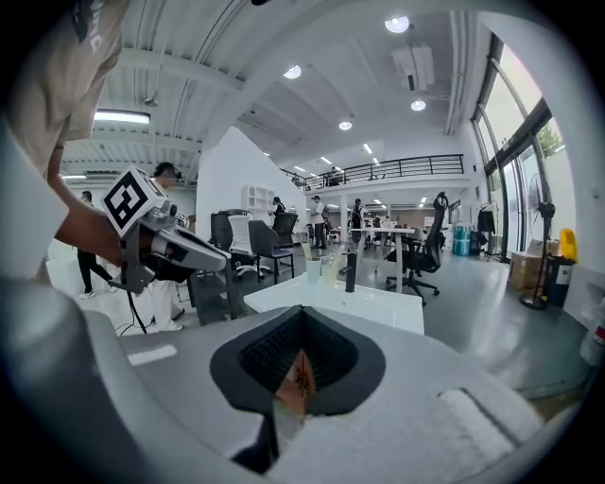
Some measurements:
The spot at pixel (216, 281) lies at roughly 142.3 cm from the camera.
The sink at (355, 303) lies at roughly 50.6 cm from the camera.
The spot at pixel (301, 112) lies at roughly 480.7 cm from the camera.
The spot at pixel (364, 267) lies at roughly 253.8 cm from the camera.
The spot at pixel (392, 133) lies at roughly 447.8 cm from the camera.
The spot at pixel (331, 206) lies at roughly 721.2 cm from the camera.
